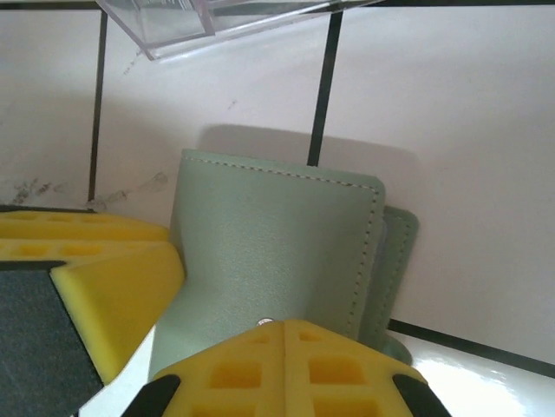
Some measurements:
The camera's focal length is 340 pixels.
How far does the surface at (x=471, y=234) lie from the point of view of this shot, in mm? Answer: The surface at (x=471, y=234) sits about 101 mm away.
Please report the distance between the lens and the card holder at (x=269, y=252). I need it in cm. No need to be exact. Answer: Looks like 10 cm.
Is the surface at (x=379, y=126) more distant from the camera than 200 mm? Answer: No
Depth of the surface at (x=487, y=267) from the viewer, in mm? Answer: About 100 mm.
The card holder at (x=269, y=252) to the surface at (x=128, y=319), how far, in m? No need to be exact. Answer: Best guess: 0.04 m.
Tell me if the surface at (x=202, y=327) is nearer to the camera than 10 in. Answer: Yes
